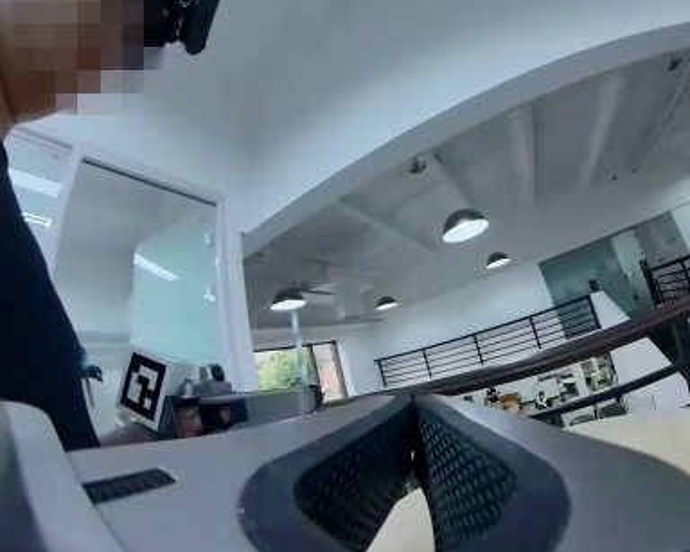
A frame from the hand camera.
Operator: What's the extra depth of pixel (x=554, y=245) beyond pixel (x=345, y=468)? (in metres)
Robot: Around 5.05 metres.
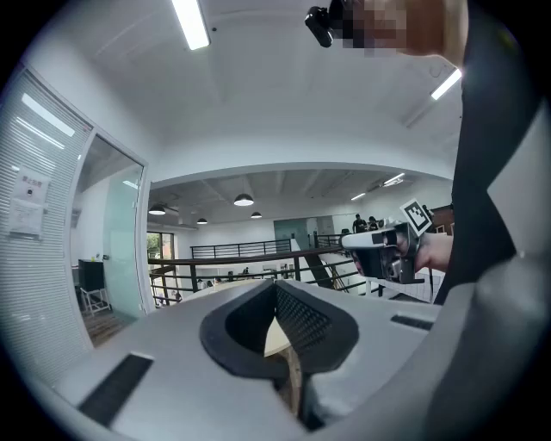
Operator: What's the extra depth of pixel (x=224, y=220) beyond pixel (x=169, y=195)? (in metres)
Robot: Around 2.57 metres.
